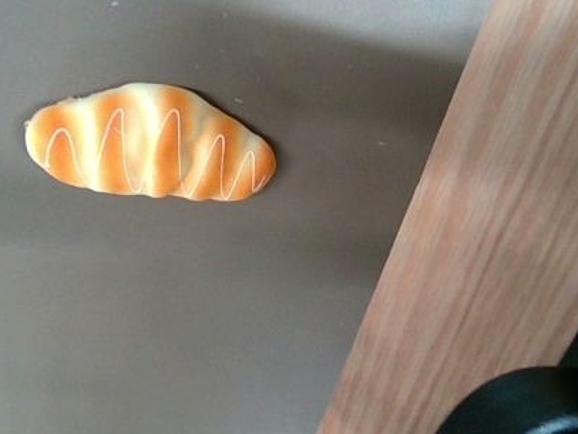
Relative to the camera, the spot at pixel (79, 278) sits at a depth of 35 cm.
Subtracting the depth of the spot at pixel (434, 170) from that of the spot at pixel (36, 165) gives 14 cm.
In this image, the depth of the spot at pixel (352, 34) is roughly 33 cm.
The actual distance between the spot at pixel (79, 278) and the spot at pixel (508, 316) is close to 28 cm.
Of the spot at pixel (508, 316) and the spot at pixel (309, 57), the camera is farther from the spot at pixel (309, 57).
